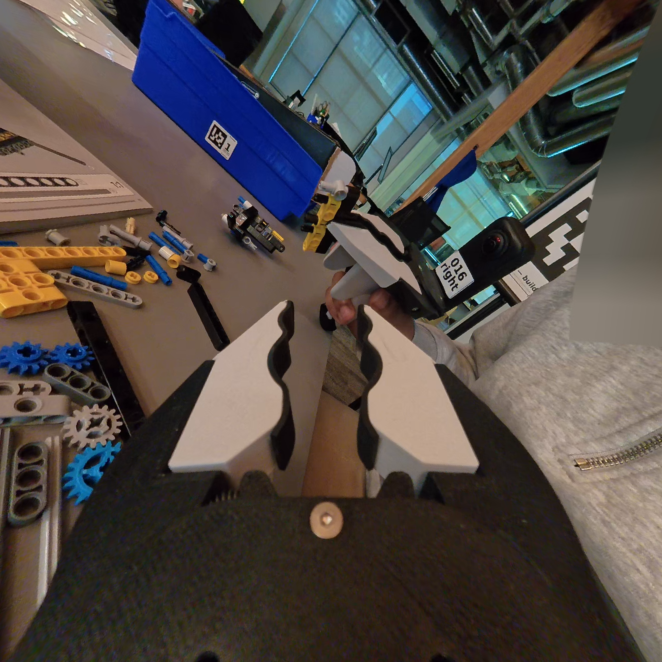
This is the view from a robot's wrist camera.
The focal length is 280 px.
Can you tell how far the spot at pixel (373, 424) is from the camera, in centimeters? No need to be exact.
7 cm
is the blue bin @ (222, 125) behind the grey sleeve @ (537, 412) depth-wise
yes
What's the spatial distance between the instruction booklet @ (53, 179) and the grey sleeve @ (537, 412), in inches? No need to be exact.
15 in
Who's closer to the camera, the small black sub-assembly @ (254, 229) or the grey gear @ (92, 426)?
the grey gear
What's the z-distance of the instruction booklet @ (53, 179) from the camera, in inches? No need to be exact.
7 in
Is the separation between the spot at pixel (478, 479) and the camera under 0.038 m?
no
